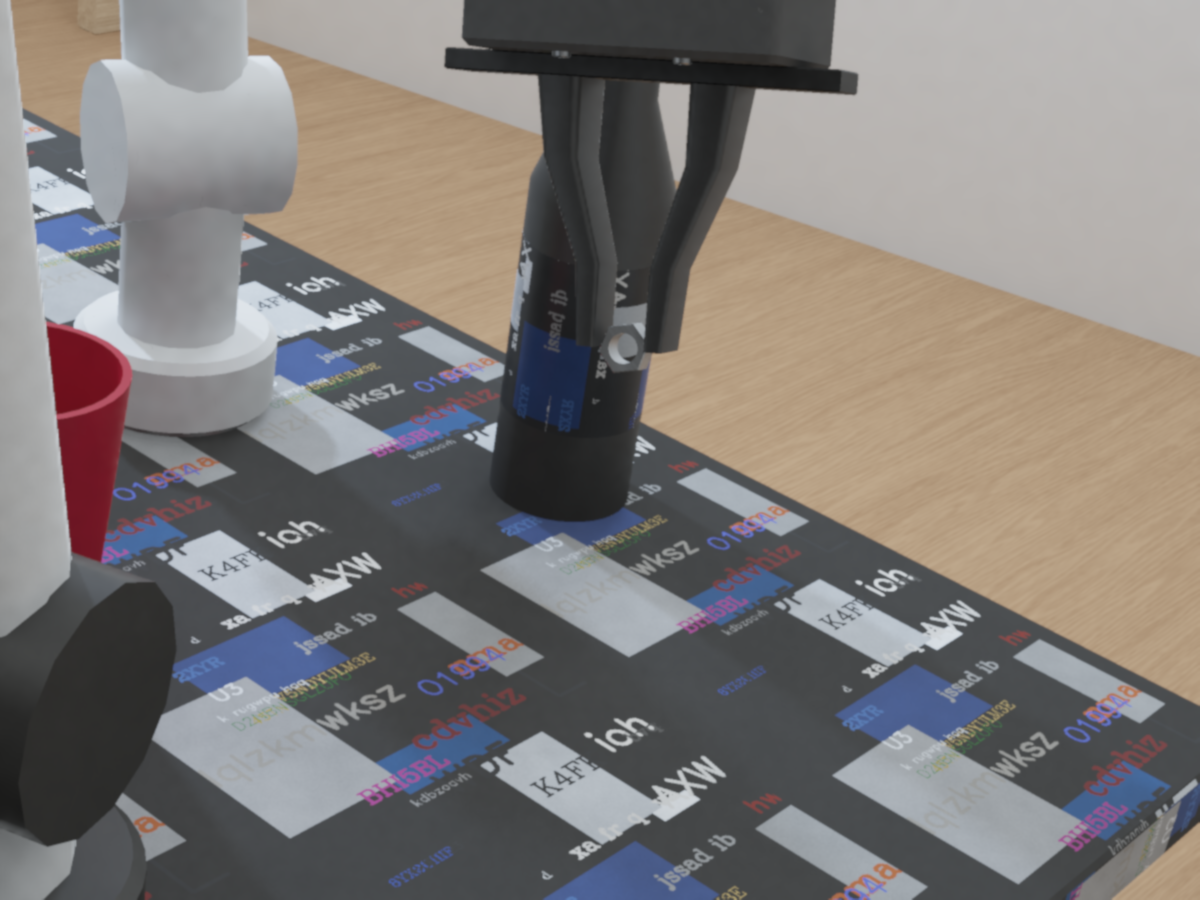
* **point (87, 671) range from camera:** 578 millimeters
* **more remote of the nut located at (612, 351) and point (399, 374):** Point (399, 374)
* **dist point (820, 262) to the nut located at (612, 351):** 3146 millimeters
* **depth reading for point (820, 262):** 3725 millimeters
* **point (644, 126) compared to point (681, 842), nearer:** Point (681, 842)
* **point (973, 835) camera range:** 769 millimeters
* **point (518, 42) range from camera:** 585 millimeters
